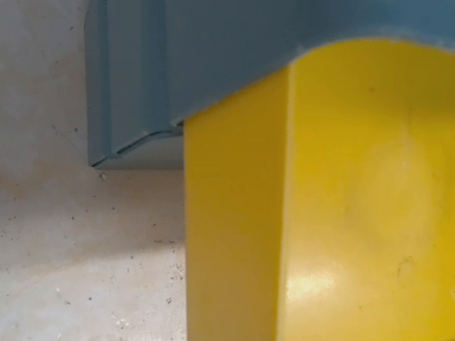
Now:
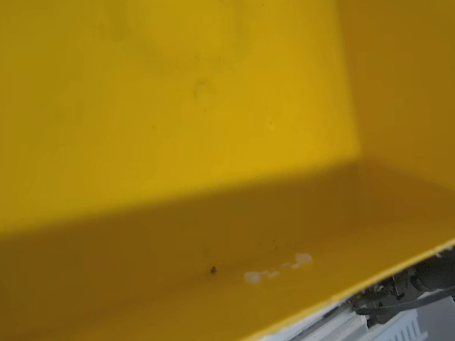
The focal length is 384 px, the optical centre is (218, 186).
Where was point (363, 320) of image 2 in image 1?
out of view
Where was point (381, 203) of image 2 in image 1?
out of view
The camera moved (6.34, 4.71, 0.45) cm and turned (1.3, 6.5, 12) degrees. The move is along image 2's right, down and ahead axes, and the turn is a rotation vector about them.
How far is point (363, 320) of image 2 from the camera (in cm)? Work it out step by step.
In image 1: out of view, so can't triangulate
Estimated depth ≈ 40.7 cm
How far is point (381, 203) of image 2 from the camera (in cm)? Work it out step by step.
In image 1: out of view, so can't triangulate
Estimated depth ≈ 19.1 cm
